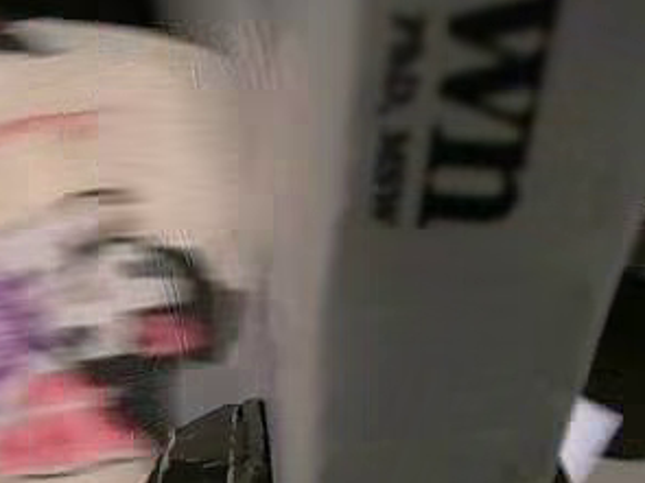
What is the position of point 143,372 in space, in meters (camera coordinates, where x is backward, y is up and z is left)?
(-0.493, -0.074, 0.101)

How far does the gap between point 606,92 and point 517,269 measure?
0.42 inches

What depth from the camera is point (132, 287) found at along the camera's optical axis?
55.1cm

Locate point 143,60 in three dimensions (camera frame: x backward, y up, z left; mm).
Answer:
(-802, 160, 160)

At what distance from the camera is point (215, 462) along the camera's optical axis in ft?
0.246

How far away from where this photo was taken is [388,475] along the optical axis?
0.054 m

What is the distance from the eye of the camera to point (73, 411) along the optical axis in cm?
46.1

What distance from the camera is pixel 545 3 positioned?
0.150 feet

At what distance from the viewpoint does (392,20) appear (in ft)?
0.151

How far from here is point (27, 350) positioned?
494 mm

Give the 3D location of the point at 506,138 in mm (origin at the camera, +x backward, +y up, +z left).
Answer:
(-49, 5, -9)

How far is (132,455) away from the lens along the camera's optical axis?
44.5cm

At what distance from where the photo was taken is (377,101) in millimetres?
48
